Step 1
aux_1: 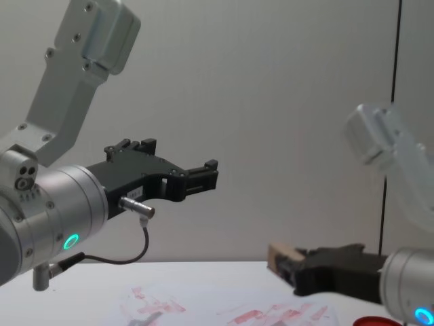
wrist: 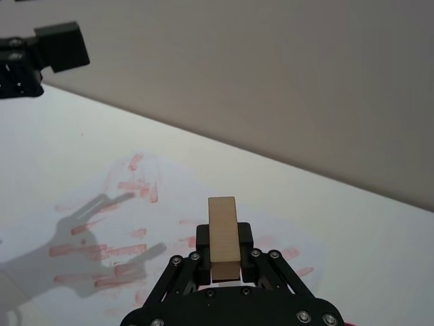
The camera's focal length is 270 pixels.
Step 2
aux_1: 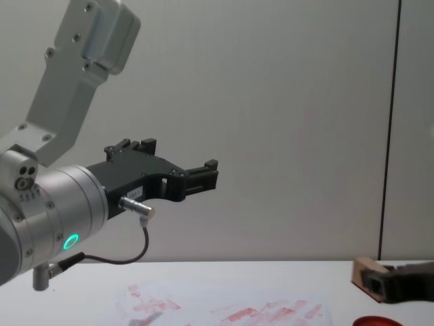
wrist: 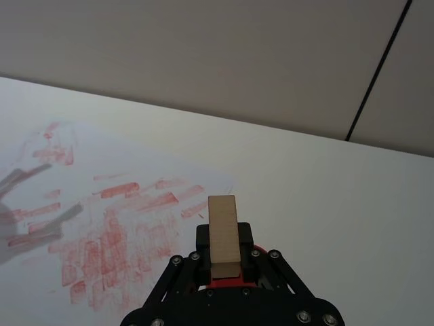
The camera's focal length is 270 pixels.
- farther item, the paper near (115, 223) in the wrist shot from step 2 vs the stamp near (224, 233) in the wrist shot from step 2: The paper.
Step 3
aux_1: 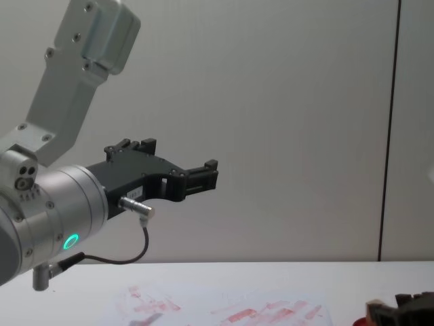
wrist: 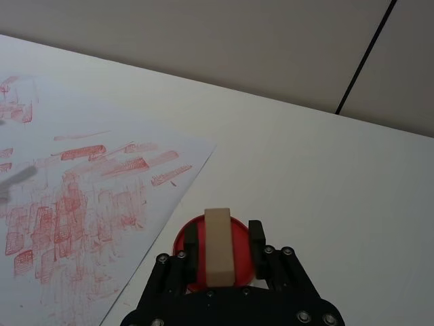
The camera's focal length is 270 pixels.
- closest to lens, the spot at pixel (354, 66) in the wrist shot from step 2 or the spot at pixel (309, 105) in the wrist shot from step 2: The spot at pixel (354, 66) in the wrist shot from step 2.
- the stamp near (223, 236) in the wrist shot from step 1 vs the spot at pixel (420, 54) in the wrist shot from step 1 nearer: The stamp near (223, 236) in the wrist shot from step 1.
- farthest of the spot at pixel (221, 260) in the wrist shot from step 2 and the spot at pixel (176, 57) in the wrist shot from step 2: The spot at pixel (176, 57) in the wrist shot from step 2.
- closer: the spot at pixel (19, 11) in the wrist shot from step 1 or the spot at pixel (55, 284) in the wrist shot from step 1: The spot at pixel (55, 284) in the wrist shot from step 1.
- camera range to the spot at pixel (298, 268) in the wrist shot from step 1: 26.2 cm.
